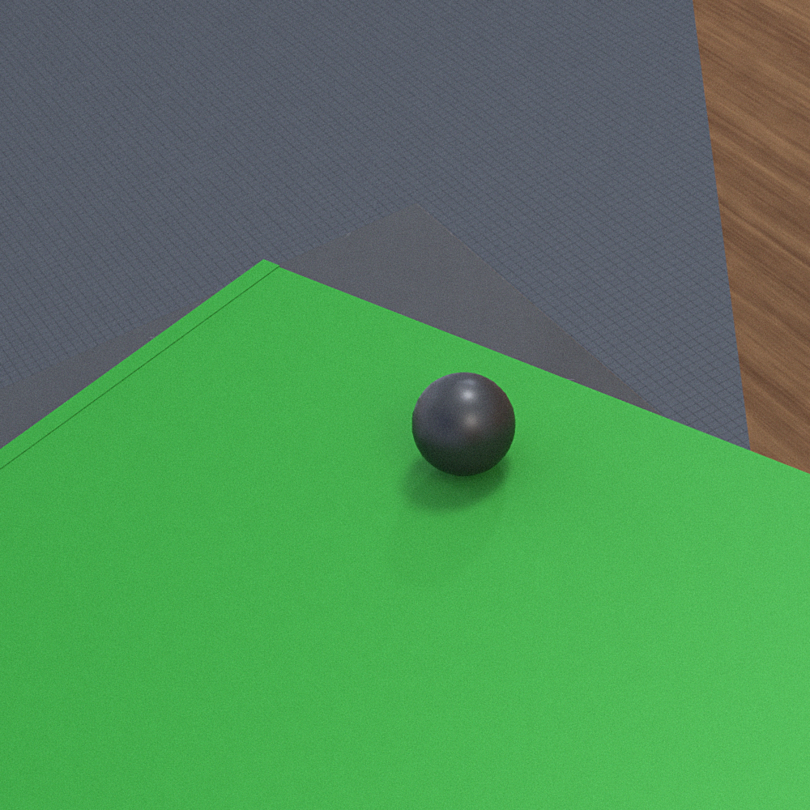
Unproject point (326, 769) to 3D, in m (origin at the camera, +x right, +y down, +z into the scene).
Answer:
(-0.026, 0.122, 0.727)

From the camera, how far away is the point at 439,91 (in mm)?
3299

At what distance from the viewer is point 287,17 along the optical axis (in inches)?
141.67

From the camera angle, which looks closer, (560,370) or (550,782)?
(550,782)

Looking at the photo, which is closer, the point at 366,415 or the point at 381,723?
the point at 381,723

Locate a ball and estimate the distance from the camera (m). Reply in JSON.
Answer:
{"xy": [463, 424], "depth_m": 0.809}

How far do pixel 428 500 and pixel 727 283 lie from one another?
197.6 cm

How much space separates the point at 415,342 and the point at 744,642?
0.235 meters

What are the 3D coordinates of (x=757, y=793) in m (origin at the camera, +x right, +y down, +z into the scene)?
(0.111, 0.122, 0.682)

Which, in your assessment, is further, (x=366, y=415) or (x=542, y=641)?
(x=366, y=415)

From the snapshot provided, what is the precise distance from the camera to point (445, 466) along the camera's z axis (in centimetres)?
81.9

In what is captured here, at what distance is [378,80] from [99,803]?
270.5cm

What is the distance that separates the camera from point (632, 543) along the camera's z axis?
2.580 feet

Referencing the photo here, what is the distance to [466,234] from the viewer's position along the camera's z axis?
9.729 ft

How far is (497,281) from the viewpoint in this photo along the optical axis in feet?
4.435

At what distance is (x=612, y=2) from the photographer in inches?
134.53

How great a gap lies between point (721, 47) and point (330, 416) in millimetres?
689

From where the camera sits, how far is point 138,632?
2.627 ft
